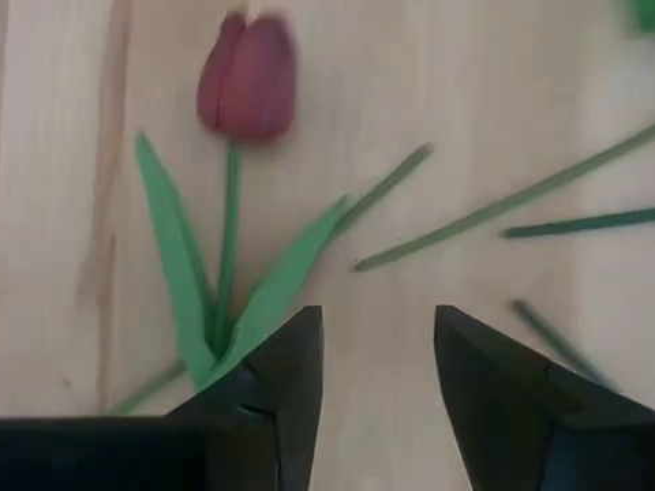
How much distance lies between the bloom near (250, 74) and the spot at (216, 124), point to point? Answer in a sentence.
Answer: The distance is about 0.023 metres.
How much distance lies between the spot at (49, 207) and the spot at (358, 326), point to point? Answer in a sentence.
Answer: The distance is about 0.137 metres.
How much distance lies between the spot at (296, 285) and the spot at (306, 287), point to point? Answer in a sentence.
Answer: The distance is about 0.008 metres.
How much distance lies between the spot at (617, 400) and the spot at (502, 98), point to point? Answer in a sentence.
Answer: The distance is about 0.150 metres.
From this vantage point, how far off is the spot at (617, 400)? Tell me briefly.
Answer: Roughly 0.064 metres from the viewpoint.
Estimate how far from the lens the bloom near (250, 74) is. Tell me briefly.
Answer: Approximately 0.154 metres.
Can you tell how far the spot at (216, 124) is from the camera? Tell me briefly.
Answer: About 0.163 metres from the camera.
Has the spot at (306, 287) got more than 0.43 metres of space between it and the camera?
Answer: No
